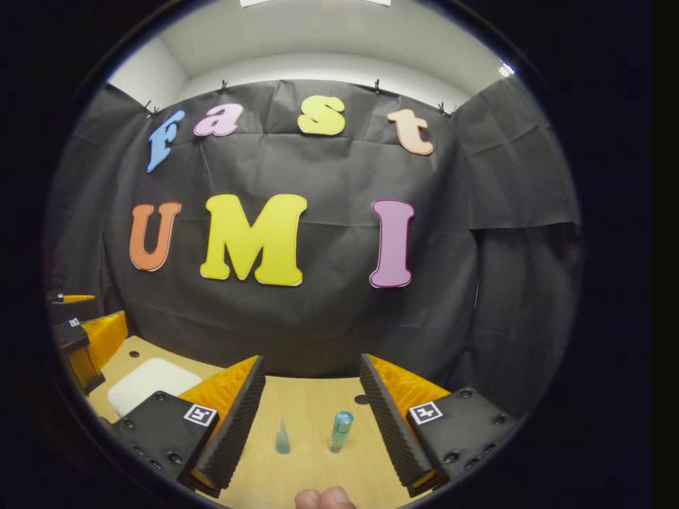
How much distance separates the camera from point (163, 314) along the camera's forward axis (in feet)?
2.15

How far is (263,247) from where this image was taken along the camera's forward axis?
2.333ft

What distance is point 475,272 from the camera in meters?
0.85

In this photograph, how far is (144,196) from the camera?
645 millimetres

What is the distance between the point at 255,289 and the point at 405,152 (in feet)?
2.62

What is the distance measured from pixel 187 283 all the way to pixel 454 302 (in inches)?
38.51

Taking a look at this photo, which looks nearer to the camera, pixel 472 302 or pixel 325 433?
pixel 325 433

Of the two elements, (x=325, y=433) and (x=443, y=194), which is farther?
(x=443, y=194)

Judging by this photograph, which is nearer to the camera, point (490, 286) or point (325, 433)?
point (325, 433)

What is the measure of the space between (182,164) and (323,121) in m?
0.57

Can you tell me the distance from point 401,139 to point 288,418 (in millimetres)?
1149

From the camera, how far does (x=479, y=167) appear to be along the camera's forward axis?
0.84 metres

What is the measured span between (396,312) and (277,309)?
40.5 centimetres

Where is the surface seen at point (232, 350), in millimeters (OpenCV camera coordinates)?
(-371, 383, 691)

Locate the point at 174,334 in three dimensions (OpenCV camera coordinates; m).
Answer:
(-0.612, 0.328, 0.660)

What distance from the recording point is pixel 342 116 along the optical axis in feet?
2.58

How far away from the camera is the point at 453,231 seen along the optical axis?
838 millimetres

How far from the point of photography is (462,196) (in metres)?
0.87

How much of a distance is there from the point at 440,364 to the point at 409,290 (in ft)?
1.33

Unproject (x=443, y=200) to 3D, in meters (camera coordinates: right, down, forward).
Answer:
(0.415, -0.249, 0.843)

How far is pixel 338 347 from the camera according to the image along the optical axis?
736 mm
